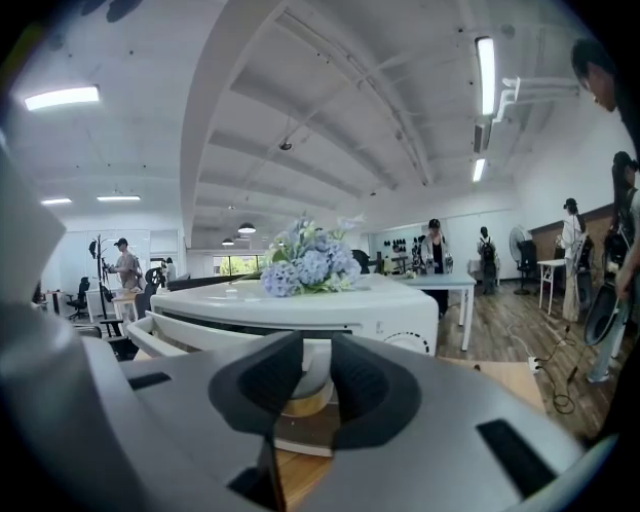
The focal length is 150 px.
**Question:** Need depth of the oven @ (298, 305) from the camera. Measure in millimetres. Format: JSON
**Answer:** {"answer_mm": 142}

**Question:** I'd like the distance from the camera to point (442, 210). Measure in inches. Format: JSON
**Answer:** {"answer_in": 171.7}

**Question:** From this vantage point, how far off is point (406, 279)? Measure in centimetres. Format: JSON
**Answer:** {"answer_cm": 184.6}

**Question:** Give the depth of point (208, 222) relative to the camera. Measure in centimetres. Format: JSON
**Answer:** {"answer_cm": 522.3}

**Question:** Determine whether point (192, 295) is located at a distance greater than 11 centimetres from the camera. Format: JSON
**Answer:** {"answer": true}

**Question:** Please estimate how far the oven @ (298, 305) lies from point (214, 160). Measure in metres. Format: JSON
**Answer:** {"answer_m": 4.579}

